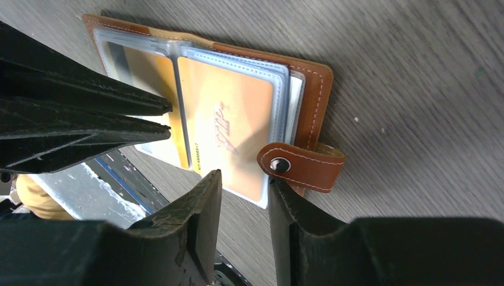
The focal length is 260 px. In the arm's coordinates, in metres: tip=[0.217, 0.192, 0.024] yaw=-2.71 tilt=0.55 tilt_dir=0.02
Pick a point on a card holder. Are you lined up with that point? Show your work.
Card holder: pixel (314, 159)
Going straight down, the gripper lands at: (247, 173)
Offset right in the image ≈ 0.037 m
Offset up in the image ≈ 0.031 m
Image right, in the arm's axes = (cos(yaw), sin(yaw)) = (cos(-2.71), sin(-2.71)) = (-0.908, -0.418)
Image up, in the arm's axes = (-sin(yaw), cos(yaw)) = (0.418, -0.908)
Move = offset right · image right + offset up · image up = 0.037 · (-0.908, -0.418) + 0.031 · (0.418, -0.908) = (-0.021, -0.044) m
Goal = tip + move = (0.217, 0.192) + (-0.021, -0.044) = (0.196, 0.148) m
Distance to move = √((-0.021)² + (-0.044)²) = 0.049 m
Lined up (within 0.02 m)? 0.049 ≥ 0.02, so no
